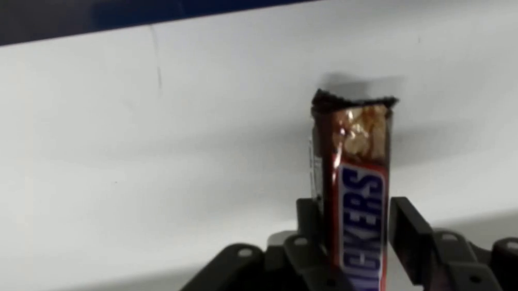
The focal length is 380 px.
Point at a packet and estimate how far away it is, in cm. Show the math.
Location: (362, 206)
Edge pixels: (313, 196), (388, 201)
Size in pixels = √((388 - 313)² + (201 - 196)²) = 75 px
True size ≈ 3.1 cm
Distance = focal length × true size / size in pixels = 380 × 3.1 / 75 = 15.7 cm
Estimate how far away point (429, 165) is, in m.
0.242
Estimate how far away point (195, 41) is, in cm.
13.4
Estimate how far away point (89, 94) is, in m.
0.146
